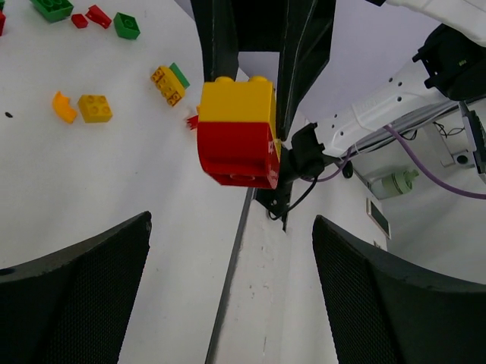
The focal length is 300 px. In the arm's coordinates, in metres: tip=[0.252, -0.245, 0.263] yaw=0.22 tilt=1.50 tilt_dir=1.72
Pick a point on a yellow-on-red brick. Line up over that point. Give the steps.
Yellow-on-red brick: at (237, 145)
Where the gripper would land: (74, 299)
Gap right in the picture ≈ -0.022 m, ignoring height (the point only appears right of the landing spot because of the viewpoint)
Gap up in the picture ≈ 0.015 m
Picture right, in the arm's axes = (cos(yaw), sin(yaw)) = (cos(0.22), sin(0.22)) = (0.976, 0.218)
Picture up, in the arm's axes = (-sin(yaw), cos(yaw)) = (-0.218, 0.976)
Move = gap right * picture right + gap up * picture up = -0.022 * (0.976, 0.218) + 0.015 * (-0.218, 0.976) = (-0.025, 0.010) m
Goal = tip + move = (0.252, -0.245) + (-0.025, 0.010) = (0.227, -0.235) m
Length of the move = sqrt((-0.025)^2 + 0.010^2) = 0.027 m
Lined up before the move (within 0.02 m)? 0.027 >= 0.02, so no
